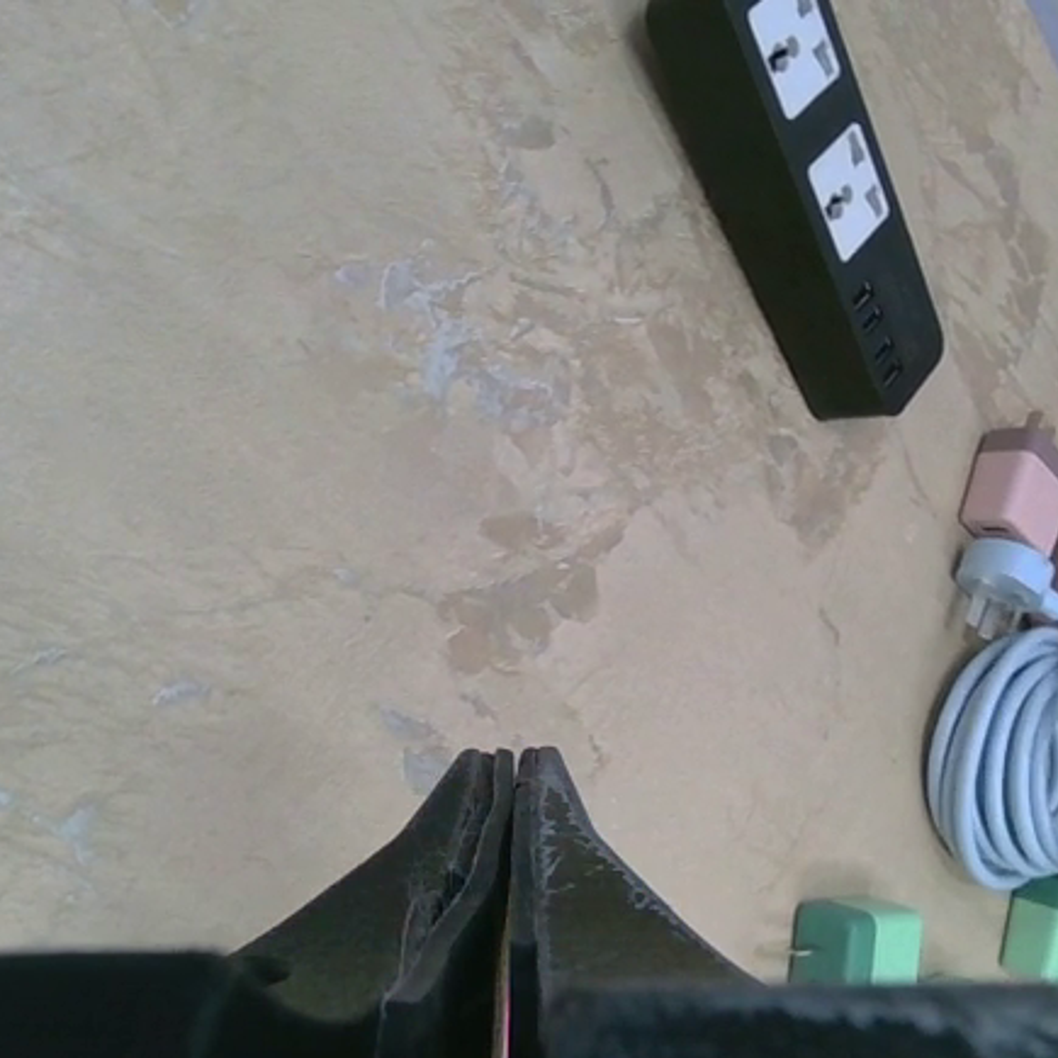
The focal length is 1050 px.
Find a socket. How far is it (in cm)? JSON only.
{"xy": [757, 86], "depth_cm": 31.0}
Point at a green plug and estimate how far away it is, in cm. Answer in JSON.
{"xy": [859, 935], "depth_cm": 37.3}
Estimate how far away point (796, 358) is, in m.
0.376
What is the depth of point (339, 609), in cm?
27.8
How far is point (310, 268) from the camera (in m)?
0.272
